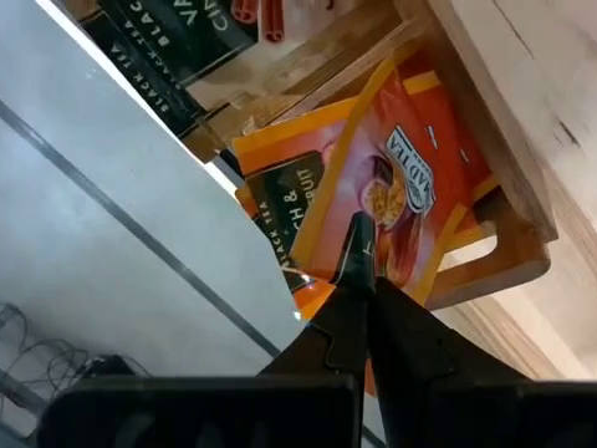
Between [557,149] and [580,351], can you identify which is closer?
[557,149]

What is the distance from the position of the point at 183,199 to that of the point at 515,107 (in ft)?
4.35

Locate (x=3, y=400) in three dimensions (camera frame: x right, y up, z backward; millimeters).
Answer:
(-1312, -787, -1912)

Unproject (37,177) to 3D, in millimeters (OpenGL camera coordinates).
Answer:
(-935, 168, -1542)

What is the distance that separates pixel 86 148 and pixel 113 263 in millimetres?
477

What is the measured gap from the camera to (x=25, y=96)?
4.635 feet

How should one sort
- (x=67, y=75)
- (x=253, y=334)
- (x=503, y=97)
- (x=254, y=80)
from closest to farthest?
1. (x=254, y=80)
2. (x=503, y=97)
3. (x=67, y=75)
4. (x=253, y=334)

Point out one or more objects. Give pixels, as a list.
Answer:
- orange tea packet [403, 198]

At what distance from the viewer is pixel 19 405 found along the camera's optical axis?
1.91 m

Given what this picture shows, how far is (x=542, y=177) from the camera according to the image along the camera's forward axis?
157 mm

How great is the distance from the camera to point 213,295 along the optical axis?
1618mm

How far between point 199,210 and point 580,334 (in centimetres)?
129.2

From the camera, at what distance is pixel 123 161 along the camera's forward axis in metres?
1.39

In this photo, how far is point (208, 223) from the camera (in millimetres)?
1412

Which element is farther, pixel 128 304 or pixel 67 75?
pixel 128 304

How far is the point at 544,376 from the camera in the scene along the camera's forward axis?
220 millimetres

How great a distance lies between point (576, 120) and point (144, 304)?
182.7 centimetres

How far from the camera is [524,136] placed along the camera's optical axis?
15.4 cm
